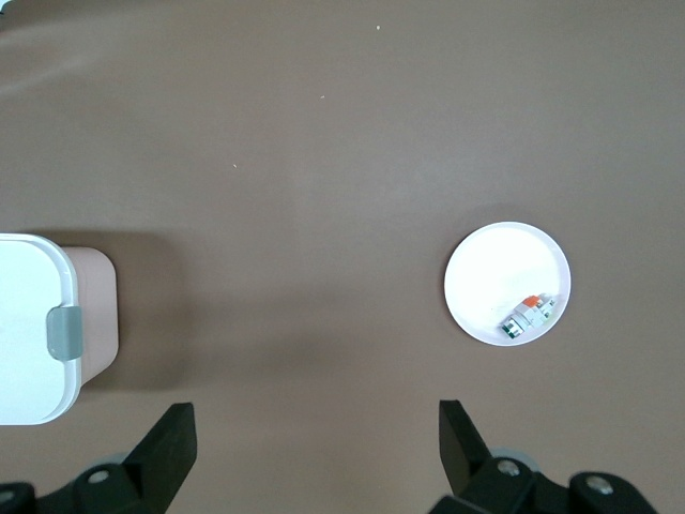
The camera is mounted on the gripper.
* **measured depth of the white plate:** 62.1 centimeters
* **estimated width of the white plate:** 18.6 centimeters
